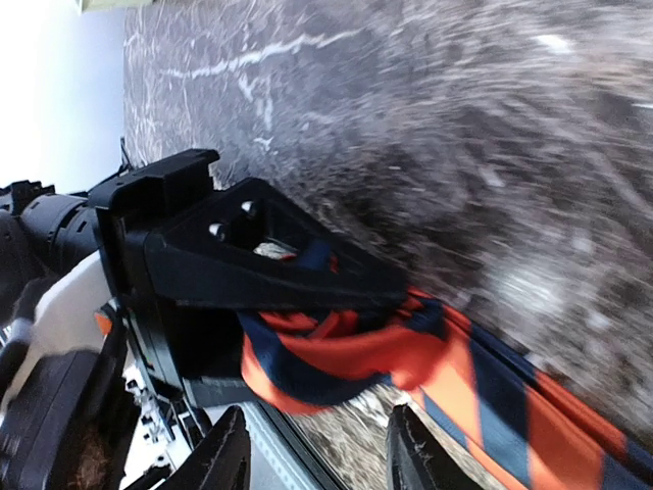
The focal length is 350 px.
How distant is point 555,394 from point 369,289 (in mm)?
67

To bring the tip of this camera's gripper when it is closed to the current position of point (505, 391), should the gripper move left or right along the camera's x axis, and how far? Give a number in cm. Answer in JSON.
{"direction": "right", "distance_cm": 5.9}

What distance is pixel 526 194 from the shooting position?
80 millimetres

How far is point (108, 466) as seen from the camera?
7.3 centimetres

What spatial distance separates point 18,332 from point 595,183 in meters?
0.157

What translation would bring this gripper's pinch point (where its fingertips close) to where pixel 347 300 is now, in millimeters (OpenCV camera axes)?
(8, -36, 6)

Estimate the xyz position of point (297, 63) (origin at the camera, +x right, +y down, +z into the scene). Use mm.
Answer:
(-9, -79, 138)

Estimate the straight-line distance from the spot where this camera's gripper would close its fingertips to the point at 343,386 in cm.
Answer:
1.4

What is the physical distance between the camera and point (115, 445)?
3.04 inches

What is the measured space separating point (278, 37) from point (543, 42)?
0.119 metres

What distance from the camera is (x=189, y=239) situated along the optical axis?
9.9cm

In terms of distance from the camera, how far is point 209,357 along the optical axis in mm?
126

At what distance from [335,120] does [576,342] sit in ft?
0.371

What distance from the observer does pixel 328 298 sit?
98 millimetres

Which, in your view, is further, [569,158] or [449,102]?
[449,102]

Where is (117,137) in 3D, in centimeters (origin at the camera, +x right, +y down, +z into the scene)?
(-39.5, -21.5, 59.4)

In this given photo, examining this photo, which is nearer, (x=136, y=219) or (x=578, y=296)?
(x=578, y=296)

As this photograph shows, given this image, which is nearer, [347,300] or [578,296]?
[578,296]

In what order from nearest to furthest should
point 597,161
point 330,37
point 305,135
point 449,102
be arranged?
1. point 597,161
2. point 449,102
3. point 330,37
4. point 305,135

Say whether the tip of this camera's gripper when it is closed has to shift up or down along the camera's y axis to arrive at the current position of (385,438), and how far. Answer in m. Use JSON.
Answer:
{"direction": "down", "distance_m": 0.044}

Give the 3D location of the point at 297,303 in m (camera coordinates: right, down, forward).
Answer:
(-0.006, 0.016, 0.098)

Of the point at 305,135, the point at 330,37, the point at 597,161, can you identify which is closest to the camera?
the point at 597,161

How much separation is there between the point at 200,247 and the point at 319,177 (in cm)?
6.8

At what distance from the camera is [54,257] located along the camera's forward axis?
131 millimetres

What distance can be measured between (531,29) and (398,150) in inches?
2.28

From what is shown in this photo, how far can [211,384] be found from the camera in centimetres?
11.7

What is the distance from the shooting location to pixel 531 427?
85 millimetres
